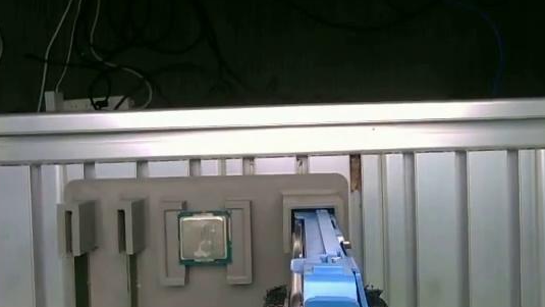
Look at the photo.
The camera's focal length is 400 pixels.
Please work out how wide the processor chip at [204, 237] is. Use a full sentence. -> The span of the processor chip at [204, 237] from edge to edge is 3.4 cm.
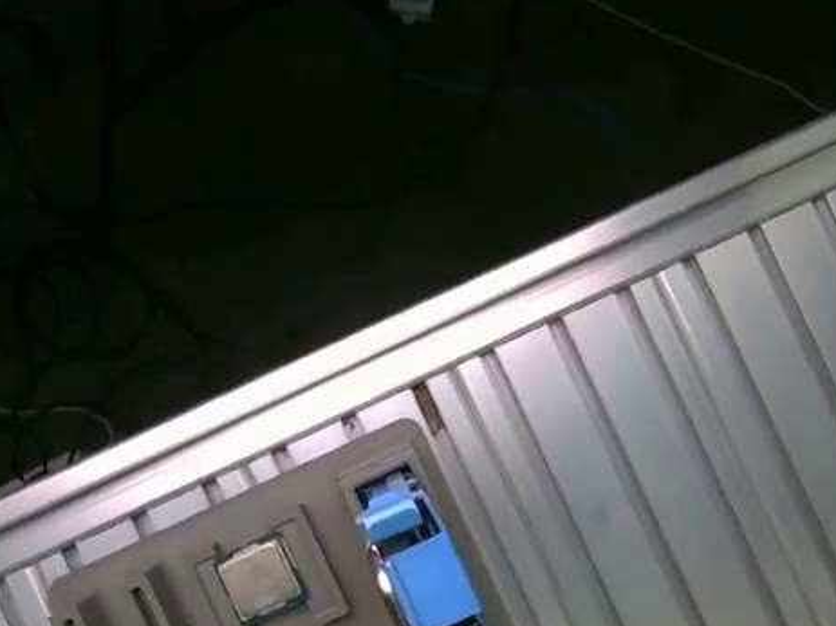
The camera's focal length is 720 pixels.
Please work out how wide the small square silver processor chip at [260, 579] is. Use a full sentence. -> The span of the small square silver processor chip at [260, 579] from edge to edge is 3.4 cm.
